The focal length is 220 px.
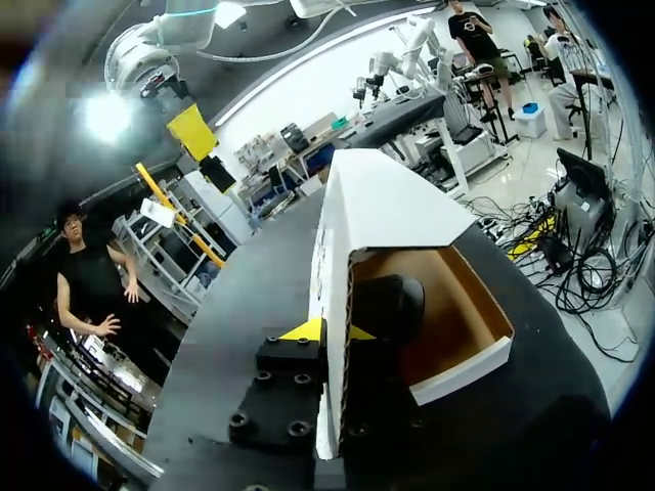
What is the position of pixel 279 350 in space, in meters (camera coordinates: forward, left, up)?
(0.077, 0.020, -0.044)

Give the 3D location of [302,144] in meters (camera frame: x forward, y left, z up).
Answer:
(4.152, 0.554, 1.985)

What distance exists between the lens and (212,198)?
12.661 ft

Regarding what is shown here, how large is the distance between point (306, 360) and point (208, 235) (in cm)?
390.7

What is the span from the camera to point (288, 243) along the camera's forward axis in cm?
48.5

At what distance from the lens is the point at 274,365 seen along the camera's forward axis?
0.071 metres

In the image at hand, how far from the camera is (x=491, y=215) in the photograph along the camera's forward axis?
109.0cm

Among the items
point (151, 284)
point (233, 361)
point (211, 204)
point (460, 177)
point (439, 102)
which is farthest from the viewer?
point (211, 204)

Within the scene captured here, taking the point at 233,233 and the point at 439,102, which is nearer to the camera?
the point at 439,102

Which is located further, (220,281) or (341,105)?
(341,105)

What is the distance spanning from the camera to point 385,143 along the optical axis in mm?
1160

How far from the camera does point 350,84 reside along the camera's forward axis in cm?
372.4

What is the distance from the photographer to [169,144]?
11.326 ft

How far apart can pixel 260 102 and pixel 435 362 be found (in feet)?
17.207

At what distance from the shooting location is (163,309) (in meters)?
2.588

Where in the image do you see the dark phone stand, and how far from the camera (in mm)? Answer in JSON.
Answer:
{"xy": [394, 305], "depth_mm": 186}

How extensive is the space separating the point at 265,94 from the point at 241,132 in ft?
3.533

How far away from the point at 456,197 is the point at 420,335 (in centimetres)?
160.4
